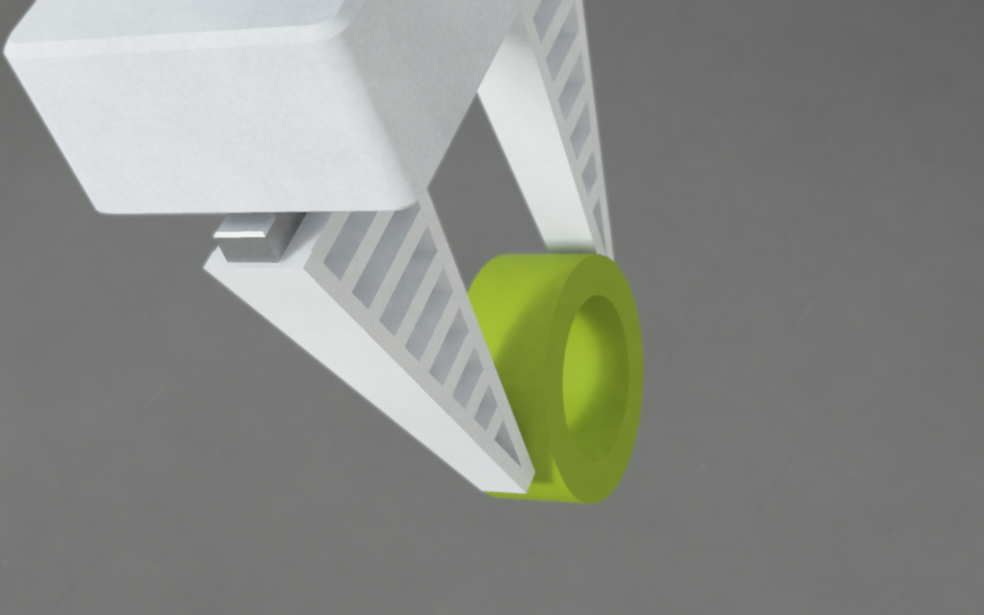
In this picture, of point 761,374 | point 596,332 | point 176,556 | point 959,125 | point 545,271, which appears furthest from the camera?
point 959,125

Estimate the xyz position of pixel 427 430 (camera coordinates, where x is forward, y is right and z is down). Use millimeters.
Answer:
(321, -11, 21)

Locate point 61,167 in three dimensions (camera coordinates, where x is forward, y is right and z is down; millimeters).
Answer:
(667, -153, -50)

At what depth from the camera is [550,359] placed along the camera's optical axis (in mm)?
339

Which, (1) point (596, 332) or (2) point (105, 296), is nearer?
(1) point (596, 332)

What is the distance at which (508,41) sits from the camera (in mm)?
336

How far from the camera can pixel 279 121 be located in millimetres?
251

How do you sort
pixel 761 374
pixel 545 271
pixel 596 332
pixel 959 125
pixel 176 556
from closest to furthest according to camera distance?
pixel 545 271, pixel 596 332, pixel 176 556, pixel 761 374, pixel 959 125

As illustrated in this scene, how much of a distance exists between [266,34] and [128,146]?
35 millimetres

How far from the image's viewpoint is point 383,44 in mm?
246

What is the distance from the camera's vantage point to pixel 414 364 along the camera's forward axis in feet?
0.981

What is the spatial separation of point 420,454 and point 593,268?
0.827ft

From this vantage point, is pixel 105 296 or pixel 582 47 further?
pixel 105 296

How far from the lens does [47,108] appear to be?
0.265m

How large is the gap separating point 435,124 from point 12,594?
1.163 ft

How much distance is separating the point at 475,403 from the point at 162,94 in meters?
0.090

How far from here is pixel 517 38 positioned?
33.5cm

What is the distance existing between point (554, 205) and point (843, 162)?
33.4 cm

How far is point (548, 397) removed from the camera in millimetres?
339

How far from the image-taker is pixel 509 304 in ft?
1.133

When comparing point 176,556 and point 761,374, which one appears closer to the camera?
point 176,556

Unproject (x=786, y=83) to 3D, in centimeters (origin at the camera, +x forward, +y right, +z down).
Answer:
(69.8, 10.9, -8.3)

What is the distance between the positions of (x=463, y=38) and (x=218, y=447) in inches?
13.87
